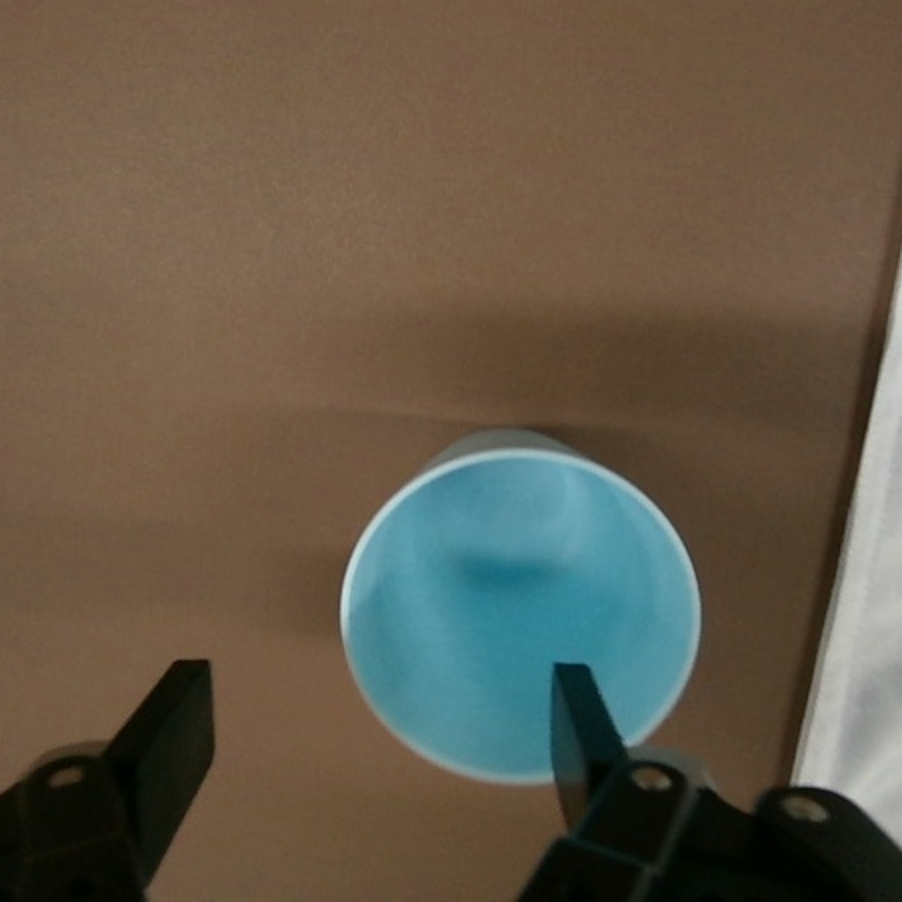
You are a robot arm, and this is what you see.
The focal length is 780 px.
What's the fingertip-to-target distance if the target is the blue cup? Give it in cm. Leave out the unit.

9.3

